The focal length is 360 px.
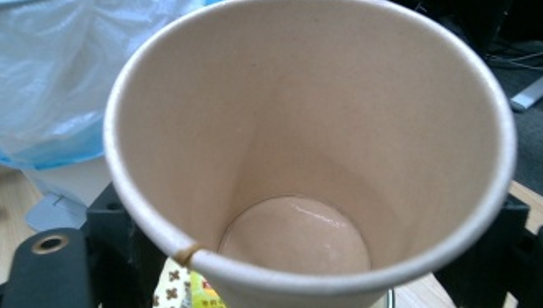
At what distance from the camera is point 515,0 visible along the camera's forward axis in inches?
62.73

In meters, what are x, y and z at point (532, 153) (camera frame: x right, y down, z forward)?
(0.923, -0.004, 1.295)

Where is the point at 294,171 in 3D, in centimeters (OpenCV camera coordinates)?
(0.9, 0.7, 14.7)

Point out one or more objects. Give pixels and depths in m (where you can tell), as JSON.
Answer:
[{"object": "yellow packet", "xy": [207, 302], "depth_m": 0.205}, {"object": "cup", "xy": [312, 156], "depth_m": 0.137}, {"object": "clear plastic bag", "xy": [33, 66]}]

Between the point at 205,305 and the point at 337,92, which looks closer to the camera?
the point at 337,92

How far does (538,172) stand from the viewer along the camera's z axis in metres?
1.233

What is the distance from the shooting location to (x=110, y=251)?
0.069m

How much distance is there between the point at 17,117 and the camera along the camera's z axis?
21.6 cm

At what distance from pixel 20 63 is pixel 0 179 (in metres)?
0.285

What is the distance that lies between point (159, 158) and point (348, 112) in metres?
0.058

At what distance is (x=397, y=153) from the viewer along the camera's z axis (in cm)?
9.8

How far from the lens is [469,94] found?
0.238ft

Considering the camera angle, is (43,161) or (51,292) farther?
(43,161)

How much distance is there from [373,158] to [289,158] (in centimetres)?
3.7

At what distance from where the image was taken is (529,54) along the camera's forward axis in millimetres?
1684

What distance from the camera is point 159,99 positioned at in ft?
0.264

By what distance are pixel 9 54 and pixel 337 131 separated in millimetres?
192

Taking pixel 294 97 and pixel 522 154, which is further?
pixel 522 154
